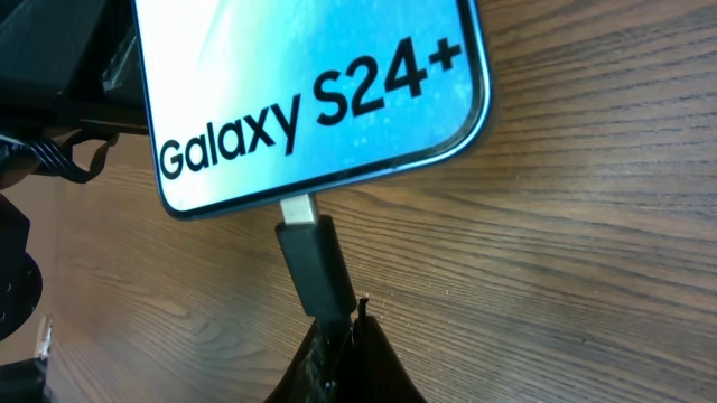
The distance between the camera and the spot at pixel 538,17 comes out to 0.221 metres.
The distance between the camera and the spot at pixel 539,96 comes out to 0.218 metres.
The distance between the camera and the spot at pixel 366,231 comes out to 0.286 metres.
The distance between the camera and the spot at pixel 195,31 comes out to 0.076 metres.
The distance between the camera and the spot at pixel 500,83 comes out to 0.233 metres.
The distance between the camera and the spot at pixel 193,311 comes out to 0.420 metres.
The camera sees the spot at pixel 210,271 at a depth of 0.403 metres.
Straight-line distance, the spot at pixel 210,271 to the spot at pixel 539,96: 0.358 metres.
